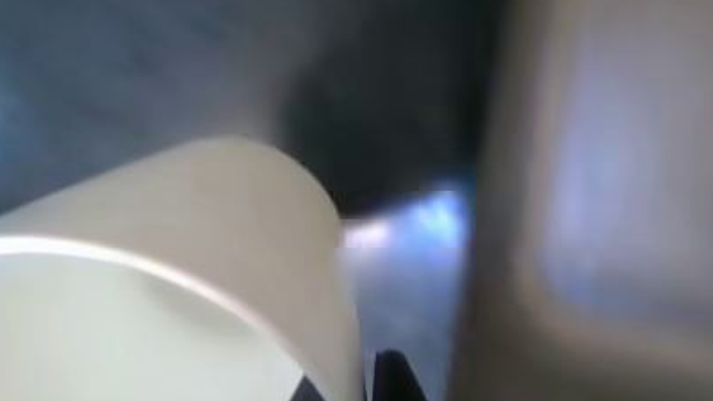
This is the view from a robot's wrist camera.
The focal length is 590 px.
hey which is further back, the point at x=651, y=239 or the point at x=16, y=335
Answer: the point at x=651, y=239
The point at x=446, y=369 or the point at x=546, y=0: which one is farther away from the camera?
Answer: the point at x=446, y=369
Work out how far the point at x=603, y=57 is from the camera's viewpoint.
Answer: 159 mm
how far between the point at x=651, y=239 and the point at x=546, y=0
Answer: 76 mm
